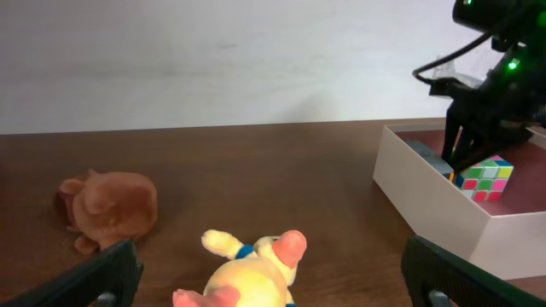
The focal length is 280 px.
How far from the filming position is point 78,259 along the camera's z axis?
0.300 meters

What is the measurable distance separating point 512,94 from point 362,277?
0.782 feet

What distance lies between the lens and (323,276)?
0.283 metres

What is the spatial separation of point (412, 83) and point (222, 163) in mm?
446

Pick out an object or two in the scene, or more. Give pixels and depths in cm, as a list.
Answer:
- box wall (435, 209): 29.3 cm

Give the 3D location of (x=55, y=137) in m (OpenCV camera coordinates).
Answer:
(-0.443, -0.033, 0.554)

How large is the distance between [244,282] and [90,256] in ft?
0.688

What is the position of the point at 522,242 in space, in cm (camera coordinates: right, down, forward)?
(22.4, 8.0, 24.7)

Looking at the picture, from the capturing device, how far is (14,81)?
20.42 inches

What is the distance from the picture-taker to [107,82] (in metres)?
0.534

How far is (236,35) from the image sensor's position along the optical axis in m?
0.517

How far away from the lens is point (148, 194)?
31.2 cm

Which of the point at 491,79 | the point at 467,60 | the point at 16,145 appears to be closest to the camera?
the point at 491,79

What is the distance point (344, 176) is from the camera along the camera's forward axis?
1.443 feet

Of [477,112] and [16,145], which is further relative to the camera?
[16,145]

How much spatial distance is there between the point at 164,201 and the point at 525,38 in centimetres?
44.9

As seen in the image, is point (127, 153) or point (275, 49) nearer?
point (127, 153)

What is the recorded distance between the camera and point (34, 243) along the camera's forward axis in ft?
1.049
